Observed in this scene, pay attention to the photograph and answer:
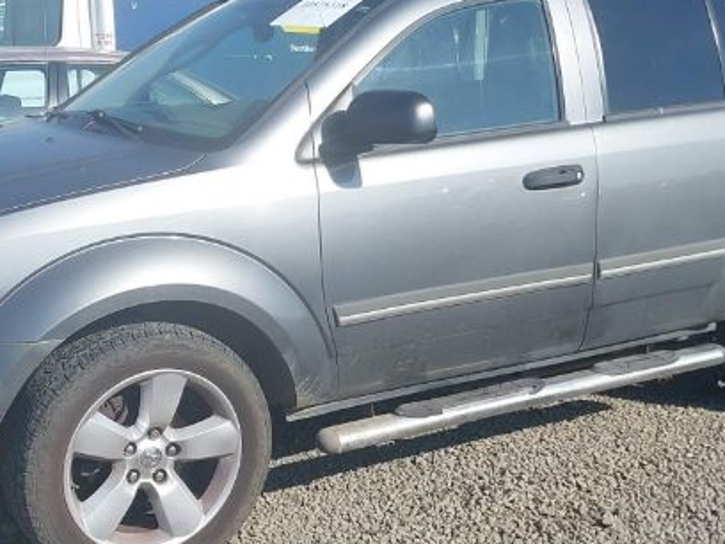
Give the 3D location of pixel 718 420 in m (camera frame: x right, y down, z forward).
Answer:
(1.53, 0.64, 5.37)

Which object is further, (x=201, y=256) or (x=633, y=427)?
(x=633, y=427)

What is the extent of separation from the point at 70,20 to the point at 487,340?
943 cm

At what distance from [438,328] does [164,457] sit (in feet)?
3.58

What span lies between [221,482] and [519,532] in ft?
3.49

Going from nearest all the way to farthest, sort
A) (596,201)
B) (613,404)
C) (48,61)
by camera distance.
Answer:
(596,201), (613,404), (48,61)

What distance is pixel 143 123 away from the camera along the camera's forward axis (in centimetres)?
444

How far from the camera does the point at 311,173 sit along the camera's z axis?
13.3 ft

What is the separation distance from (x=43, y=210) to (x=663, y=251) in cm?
242

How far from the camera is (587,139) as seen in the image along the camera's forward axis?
4615 mm

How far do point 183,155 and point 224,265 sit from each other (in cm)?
41

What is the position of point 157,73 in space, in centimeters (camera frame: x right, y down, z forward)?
(-82, -79, 490)

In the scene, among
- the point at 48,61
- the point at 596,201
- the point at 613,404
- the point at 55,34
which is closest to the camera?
the point at 596,201

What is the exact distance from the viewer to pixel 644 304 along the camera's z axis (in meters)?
4.87

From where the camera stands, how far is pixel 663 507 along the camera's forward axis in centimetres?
447

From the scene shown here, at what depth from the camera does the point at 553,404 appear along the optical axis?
5.21 meters

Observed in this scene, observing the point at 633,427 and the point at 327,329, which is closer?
the point at 327,329

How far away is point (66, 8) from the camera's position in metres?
12.7

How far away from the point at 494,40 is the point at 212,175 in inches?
51.3

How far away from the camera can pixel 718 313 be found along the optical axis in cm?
515

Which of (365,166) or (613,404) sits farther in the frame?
(613,404)

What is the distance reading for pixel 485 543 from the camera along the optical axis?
4.16 metres

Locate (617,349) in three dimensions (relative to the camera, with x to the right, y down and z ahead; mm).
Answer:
(1012, 307, 4959)
